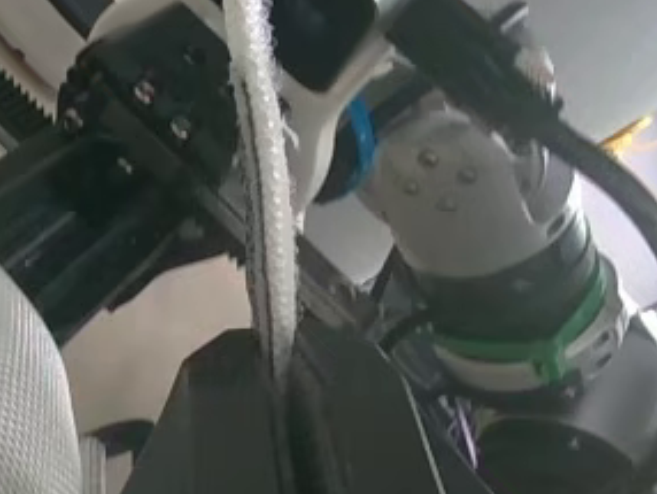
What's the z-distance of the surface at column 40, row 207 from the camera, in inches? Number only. 6.6
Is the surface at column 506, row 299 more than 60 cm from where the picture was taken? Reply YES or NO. NO
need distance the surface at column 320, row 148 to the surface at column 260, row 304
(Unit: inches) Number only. 4.6
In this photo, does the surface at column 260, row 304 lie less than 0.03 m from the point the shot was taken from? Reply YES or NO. NO
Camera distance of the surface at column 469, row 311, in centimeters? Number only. 30.2
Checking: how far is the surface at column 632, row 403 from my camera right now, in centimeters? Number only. 31.4
